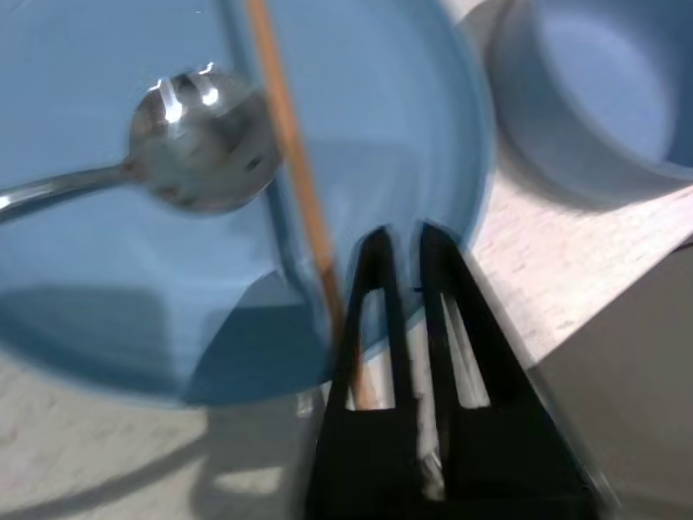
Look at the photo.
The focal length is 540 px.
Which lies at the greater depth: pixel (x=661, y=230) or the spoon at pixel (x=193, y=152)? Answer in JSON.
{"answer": "pixel (x=661, y=230)"}
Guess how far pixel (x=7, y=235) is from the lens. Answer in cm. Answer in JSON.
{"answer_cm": 18.4}
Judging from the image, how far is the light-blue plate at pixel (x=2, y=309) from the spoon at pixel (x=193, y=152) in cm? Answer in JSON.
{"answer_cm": 7.9}
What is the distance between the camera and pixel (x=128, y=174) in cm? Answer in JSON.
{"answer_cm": 20.1}
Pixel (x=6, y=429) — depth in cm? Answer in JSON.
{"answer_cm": 17.6}
